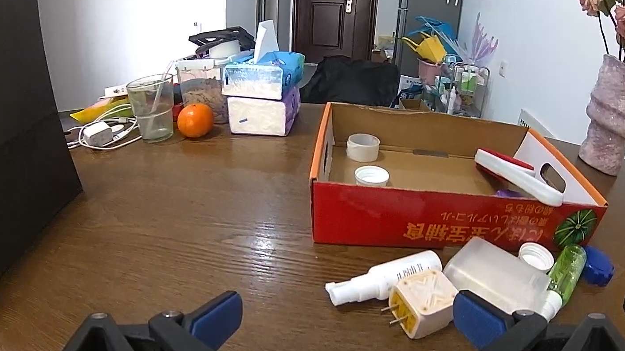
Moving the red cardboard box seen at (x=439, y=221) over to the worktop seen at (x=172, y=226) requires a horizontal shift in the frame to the left.
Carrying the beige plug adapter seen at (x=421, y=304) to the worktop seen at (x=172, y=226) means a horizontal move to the left in the frame.
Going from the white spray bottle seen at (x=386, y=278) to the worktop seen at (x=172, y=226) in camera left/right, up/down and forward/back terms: 22.1 centimeters left, 3.6 centimeters up and 6.8 centimeters forward.
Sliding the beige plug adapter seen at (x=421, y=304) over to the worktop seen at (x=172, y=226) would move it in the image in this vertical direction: up.
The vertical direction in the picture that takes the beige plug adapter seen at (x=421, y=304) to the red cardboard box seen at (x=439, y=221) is up.
